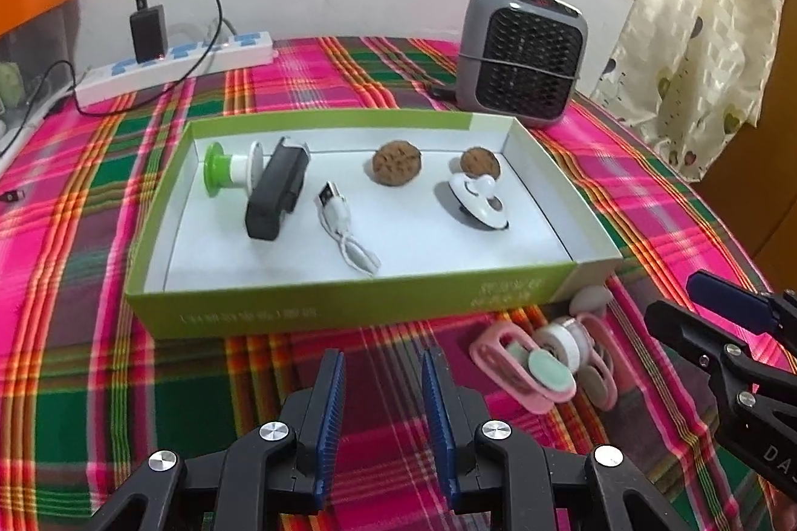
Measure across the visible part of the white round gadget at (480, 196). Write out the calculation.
True size ≈ 4.0 cm
Edge pixels: (465, 173), (502, 229)
Size in pixels = √((502 - 465)² + (229 - 173)²) = 67 px
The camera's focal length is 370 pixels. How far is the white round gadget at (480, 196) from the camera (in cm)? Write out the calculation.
Distance = focal length × true size / size in pixels = 370 × 4.0 / 67 = 22.1 cm
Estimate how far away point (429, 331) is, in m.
0.173
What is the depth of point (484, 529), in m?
0.115
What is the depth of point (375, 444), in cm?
13.6
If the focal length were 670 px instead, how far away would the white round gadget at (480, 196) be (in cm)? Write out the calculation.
Distance = focal length × true size / size in pixels = 670 × 4.0 / 67 = 40.0 cm
